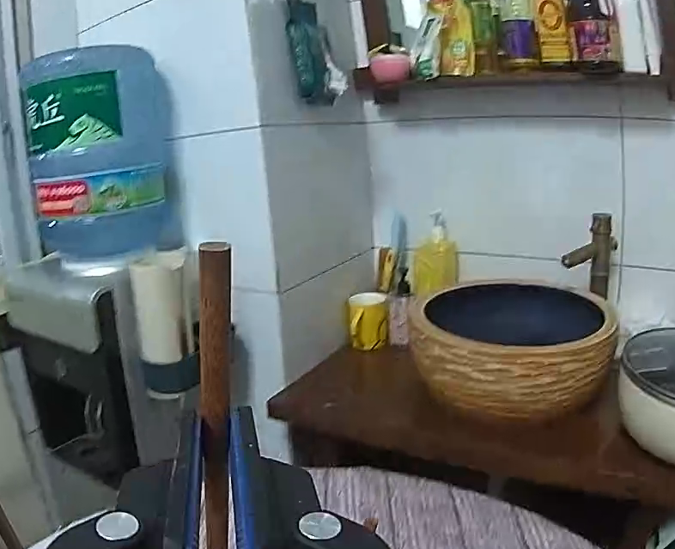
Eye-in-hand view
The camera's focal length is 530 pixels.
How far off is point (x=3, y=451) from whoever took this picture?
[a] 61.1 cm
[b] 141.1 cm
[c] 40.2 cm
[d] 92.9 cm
[d]
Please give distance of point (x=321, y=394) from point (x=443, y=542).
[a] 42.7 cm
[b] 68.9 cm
[a]
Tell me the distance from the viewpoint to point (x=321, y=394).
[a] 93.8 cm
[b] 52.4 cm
[a]
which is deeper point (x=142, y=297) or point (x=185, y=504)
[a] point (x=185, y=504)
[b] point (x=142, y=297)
[b]
